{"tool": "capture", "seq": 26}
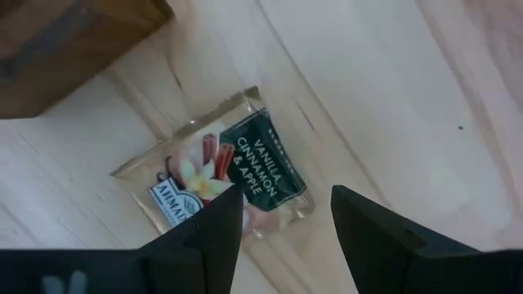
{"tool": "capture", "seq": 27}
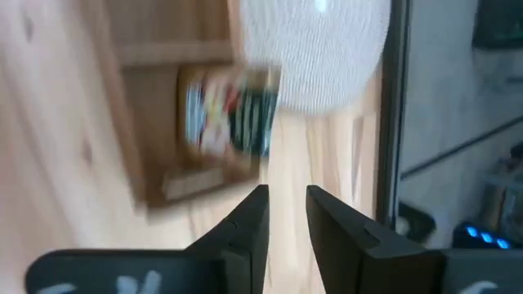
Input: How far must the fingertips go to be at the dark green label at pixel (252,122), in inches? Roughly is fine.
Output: about 2 in
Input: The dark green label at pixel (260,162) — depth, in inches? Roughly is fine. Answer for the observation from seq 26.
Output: about 5 in
